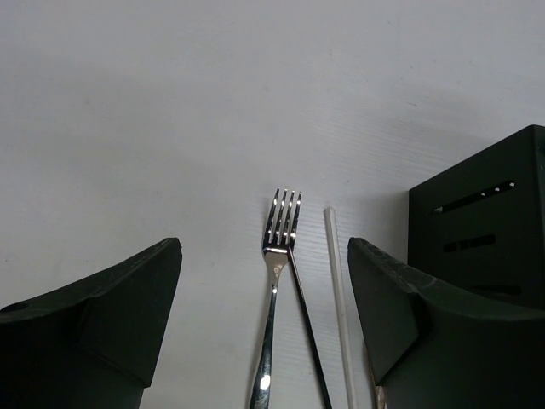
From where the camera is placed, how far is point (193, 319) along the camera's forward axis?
25.1 cm

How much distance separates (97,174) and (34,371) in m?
0.234

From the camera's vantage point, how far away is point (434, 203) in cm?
26.7

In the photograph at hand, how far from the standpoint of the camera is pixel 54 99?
10.82 inches

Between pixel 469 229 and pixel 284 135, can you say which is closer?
pixel 469 229

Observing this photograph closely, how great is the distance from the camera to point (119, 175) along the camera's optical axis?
268 millimetres

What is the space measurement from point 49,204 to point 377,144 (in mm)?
284

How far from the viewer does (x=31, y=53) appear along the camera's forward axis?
0.922 ft

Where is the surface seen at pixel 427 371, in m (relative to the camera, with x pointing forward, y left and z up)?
(0.072, -0.033, -0.036)

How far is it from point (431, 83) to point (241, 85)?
20.0 centimetres

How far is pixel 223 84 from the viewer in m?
0.305

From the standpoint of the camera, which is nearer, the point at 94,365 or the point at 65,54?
the point at 94,365

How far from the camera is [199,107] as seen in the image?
29.5 centimetres

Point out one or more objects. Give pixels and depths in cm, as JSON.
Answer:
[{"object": "black compartment wall", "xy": [490, 230], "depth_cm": 20.5}, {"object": "silver fork", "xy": [274, 290], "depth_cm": 26.6}, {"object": "white chopstick", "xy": [337, 290], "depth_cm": 27.5}, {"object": "black chopstick", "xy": [308, 328], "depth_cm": 26.2}]

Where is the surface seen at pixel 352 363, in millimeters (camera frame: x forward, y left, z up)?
(263, -61, -122)

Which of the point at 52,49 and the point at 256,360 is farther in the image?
the point at 52,49

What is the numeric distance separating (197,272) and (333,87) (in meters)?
0.215

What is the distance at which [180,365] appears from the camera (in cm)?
24.2
